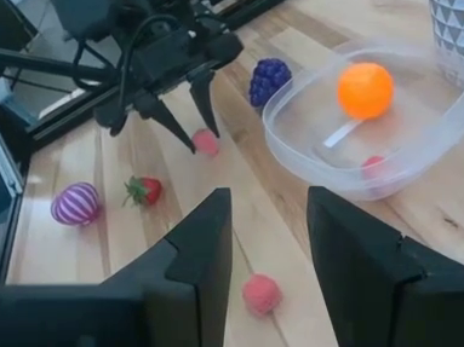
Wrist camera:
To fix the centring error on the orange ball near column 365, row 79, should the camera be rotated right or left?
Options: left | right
right
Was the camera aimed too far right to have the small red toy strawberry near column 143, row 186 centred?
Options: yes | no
yes
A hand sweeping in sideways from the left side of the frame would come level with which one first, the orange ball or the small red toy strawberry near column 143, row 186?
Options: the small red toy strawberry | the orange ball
the small red toy strawberry
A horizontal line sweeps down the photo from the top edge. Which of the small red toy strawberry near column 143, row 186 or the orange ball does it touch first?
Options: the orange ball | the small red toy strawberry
the orange ball
